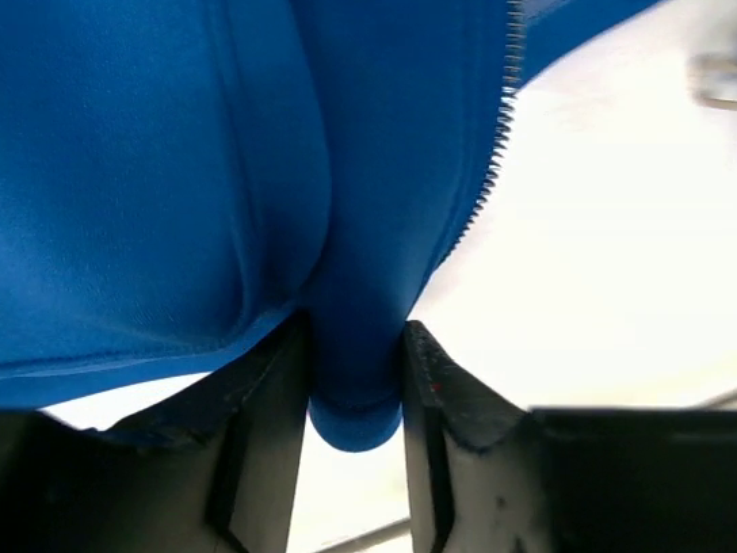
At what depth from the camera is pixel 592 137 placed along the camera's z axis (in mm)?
191

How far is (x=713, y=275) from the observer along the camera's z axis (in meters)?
0.25

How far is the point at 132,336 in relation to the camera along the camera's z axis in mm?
155

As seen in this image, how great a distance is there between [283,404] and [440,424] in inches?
1.66

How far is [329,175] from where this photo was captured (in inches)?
5.14

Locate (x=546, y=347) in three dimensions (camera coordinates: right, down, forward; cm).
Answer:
(8.2, 3.3, 24.5)

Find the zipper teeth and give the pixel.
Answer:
[496,168]

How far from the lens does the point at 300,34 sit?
114mm

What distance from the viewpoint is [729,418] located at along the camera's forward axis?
1.36 inches

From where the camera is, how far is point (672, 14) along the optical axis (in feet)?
0.56

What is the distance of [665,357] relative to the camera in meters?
0.27

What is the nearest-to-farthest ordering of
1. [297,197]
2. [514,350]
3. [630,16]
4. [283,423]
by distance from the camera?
[283,423]
[297,197]
[630,16]
[514,350]

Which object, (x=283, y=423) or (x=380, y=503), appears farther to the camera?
(x=380, y=503)

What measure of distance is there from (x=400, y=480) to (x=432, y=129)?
0.666ft

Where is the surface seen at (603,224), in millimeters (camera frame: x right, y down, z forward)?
(95, -21, 214)

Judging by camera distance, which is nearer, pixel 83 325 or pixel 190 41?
pixel 190 41

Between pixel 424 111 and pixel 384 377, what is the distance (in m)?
0.07

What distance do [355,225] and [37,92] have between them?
0.258 feet
